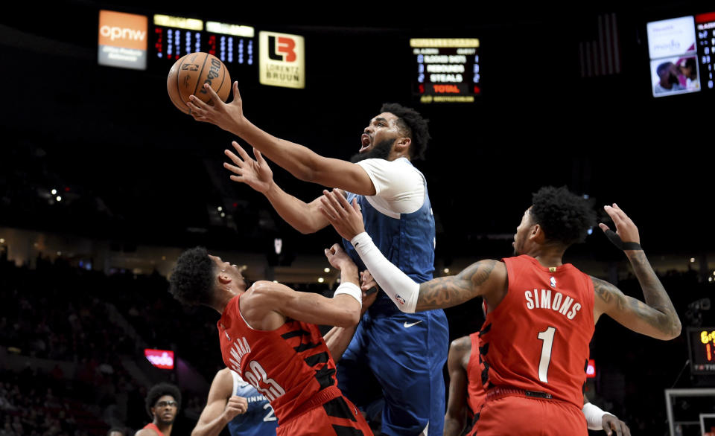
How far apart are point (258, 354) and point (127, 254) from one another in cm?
2574

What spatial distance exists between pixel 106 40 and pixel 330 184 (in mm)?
13067

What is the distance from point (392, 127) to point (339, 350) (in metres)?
1.30

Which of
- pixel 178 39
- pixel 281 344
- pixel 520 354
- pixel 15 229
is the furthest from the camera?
pixel 15 229

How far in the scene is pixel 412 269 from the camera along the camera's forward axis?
396 cm

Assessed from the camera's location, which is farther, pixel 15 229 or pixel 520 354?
pixel 15 229

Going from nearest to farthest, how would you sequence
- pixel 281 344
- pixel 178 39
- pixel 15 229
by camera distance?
pixel 281 344
pixel 178 39
pixel 15 229

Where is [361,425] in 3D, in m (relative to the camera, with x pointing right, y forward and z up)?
(0.02, 3.81, -1.05)

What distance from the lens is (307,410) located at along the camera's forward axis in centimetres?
380

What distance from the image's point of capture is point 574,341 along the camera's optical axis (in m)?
3.26

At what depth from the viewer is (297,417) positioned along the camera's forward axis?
3.82m

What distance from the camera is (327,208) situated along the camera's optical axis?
3482 millimetres

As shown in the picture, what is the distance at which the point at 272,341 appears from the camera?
3.82 m

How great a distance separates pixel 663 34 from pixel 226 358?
13.9 m

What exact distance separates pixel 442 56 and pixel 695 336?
26.4 feet

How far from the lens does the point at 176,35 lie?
14719mm

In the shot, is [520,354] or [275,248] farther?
[275,248]

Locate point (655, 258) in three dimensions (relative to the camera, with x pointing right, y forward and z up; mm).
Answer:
(10749, 27109, -1463)

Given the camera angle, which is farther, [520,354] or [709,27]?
[709,27]

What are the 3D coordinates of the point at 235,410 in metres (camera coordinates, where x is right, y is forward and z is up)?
(-0.83, 5.10, -1.30)

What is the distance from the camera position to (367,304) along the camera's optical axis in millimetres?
3961

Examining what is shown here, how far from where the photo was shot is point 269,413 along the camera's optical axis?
19.1 ft

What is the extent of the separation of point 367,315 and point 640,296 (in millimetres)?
18699
